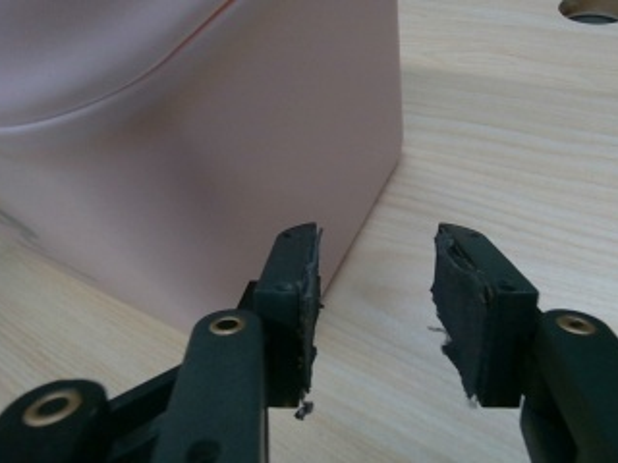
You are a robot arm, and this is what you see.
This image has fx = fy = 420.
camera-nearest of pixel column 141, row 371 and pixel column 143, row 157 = Pixel column 143, row 157.
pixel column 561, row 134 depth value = 22 centimetres.
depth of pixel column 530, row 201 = 19 centimetres.
